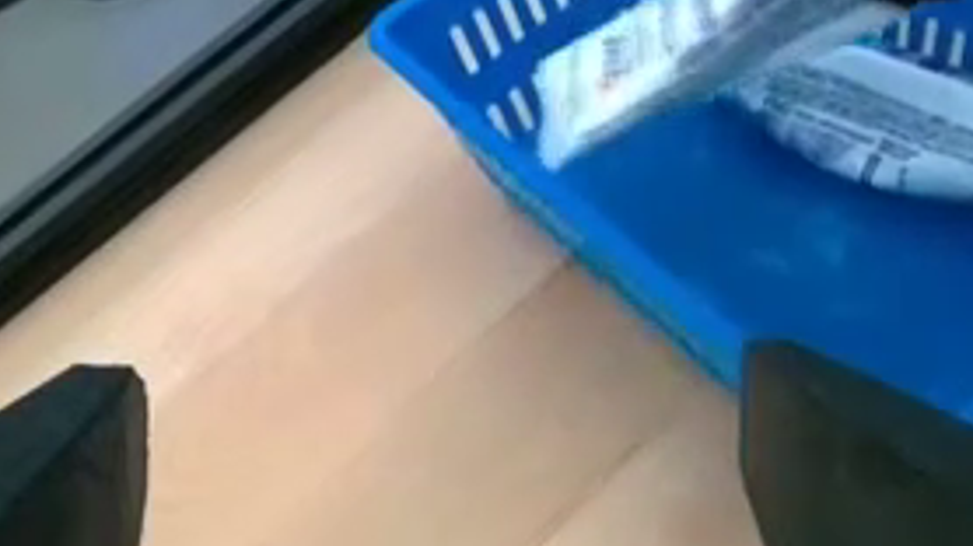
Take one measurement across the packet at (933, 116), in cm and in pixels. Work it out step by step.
True size: about 2.6 cm
Edges: (907, 194), (948, 75)
Size in pixels = sqrt((948 - 907)^2 + (194 - 75)^2) = 126 px
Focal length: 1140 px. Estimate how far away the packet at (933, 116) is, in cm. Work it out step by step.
Distance from the camera = focal length * true size / size in pixels = 1140 * 2.6 / 126 = 23.5 cm
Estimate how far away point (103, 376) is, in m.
0.10
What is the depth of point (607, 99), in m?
0.22
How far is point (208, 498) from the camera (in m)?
0.26
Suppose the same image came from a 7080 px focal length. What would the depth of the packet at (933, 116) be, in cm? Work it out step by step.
Distance from the camera = focal length * true size / size in pixels = 7080 * 2.6 / 126 = 146.1 cm
